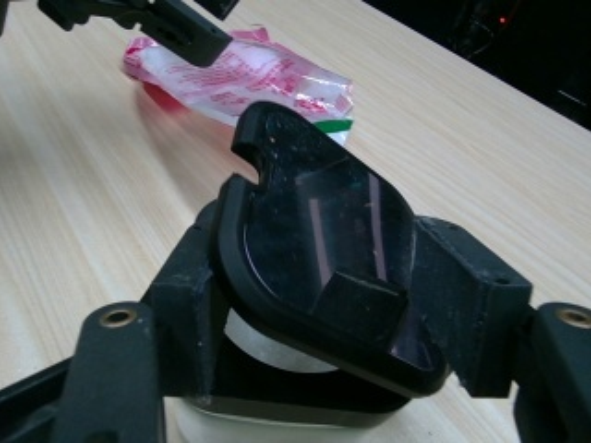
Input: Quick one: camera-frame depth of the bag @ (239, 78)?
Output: 307 millimeters.
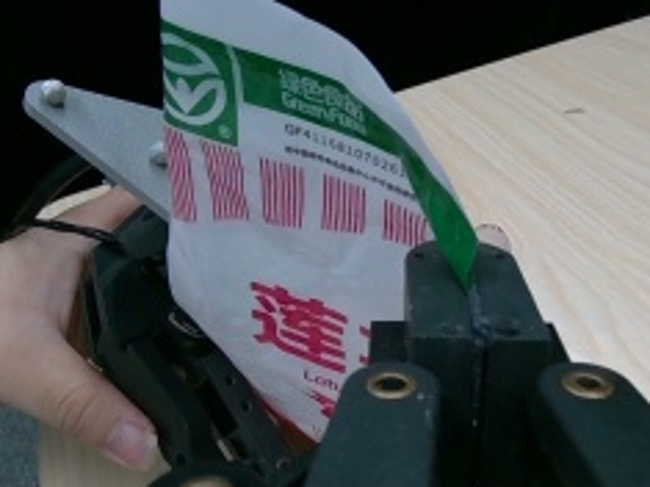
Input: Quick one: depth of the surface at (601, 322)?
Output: 275 millimeters.
